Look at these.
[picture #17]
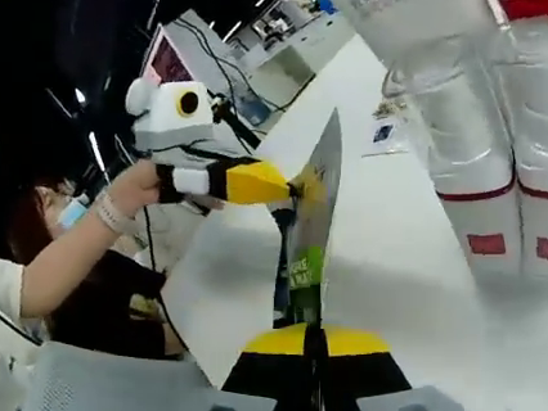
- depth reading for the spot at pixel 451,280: 0.124 metres
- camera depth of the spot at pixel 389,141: 0.251 metres
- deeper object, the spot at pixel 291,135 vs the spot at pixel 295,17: The spot at pixel 295,17
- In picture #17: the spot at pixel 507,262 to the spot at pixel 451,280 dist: 0.051 metres
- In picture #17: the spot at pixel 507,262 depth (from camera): 0.077 metres
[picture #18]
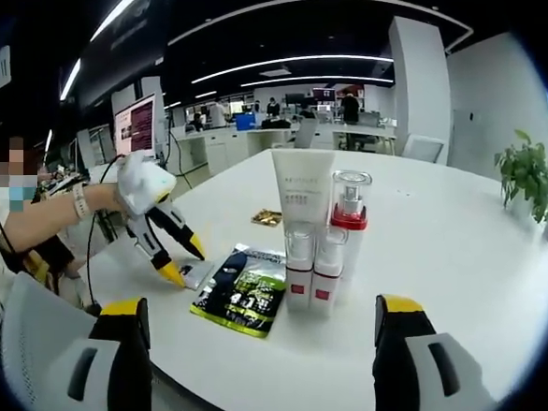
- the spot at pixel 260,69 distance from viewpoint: 4.415 metres
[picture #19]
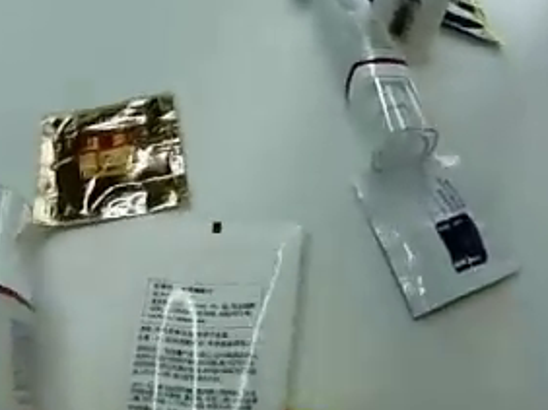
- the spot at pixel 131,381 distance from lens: 0.119 metres
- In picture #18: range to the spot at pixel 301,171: 0.183 metres
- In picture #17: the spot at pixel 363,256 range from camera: 0.185 metres
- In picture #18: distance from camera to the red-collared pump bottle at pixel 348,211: 0.181 metres
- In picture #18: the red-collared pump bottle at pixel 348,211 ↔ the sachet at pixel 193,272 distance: 0.258 metres
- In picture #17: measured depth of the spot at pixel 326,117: 0.410 metres
